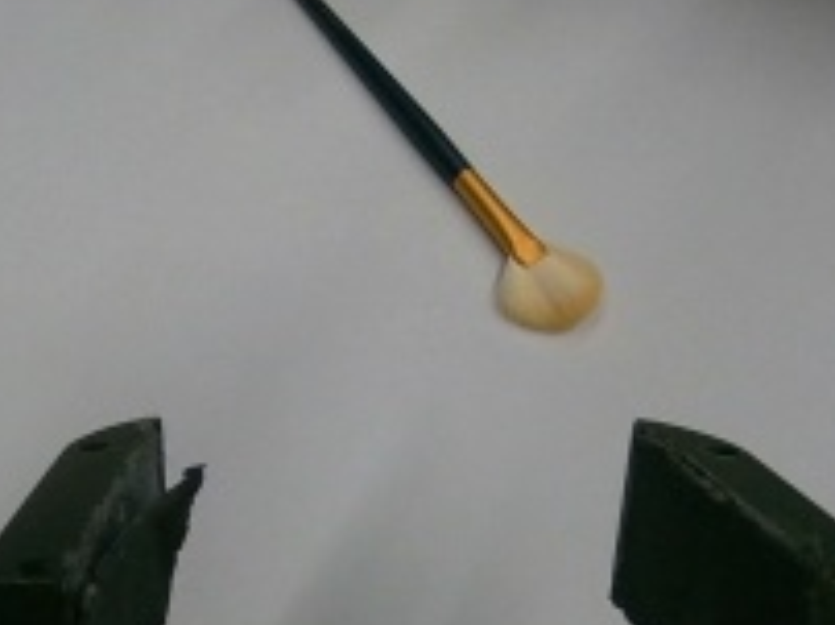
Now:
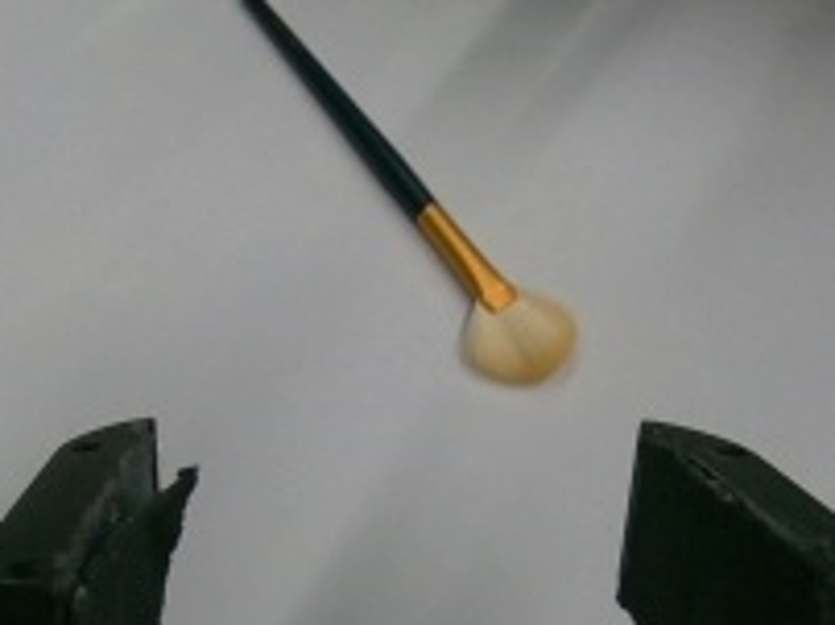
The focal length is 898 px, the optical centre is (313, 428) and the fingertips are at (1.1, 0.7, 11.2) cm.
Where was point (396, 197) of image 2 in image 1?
[433, 164]
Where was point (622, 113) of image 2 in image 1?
[643, 91]
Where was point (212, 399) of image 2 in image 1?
[231, 376]
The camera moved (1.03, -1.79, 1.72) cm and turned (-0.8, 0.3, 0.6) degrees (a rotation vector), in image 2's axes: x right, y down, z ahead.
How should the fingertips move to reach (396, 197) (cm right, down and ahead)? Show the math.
Match in image 1: (433, 164)
Lens distortion: small
Corrected for the turn = (433, 164) rotated by (0.8, -0.3, -0.6) degrees = (426, 149)
Parallax in y = 149 − 197 = -48 px
Pixels from centre = 149 − 428 = -279 px
Depth = (focal length × move down − pixels from centre × move ahead) / parallax = (898 × (-1.79) − (-279) × 1.72) / (-48) = (-1607.42 − (-479.88)) / (-48) = -1127.54 / (-48) = 23.5 cm
Right of the camera = (x − centre x) × depth / focal length = (396 − 313) × 23.5 / 898 = 2.2 cm
Down from the camera = (y − centre y) × depth / focal length = (197 − 428) × 23.5 / 898 = -6.0 cm
From the fingertips = (right, down, depth) − fingertips = (2.2, -6.0, 23.5) − (1.1, 0.7, 11.2) = (1.1, -6.7, 12.3) cm
Between the fingers? no
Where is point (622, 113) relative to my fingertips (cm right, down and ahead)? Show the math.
Match in image 1: (643, 91)
Lens distortion: small
Corrected for the turn = (643, 91) rotated by (0.8, -0.3, -0.6) degrees = (636, 74)
Parallax in y = 74 − 113 = -39 px
Pixels from centre = 74 − 428 = -354 px
Depth = (focal length × move down − pixels from centre × move ahead) / parallax = (898 × (-1.79) − (-354) × 1.72) / (-39) = (-1607.42 − (-608.88)) / (-39) = -998.54 / (-39) = 25.6 cm
Right of the camera = (x − centre x) × depth / focal length = (622 − 313) × 25.6 / 898 = 8.8 cm
Down from the camera = (y − centre y) × depth / focal length = (113 − 428) × 25.6 / 898 = -9.0 cm
From the fingertips = (right, down, depth) − fingertips = (8.8, -9.0, 25.6) − (1.1, 0.7, 11.2) = (7.7, -9.7, 14.4) cm
Between the fingers? no
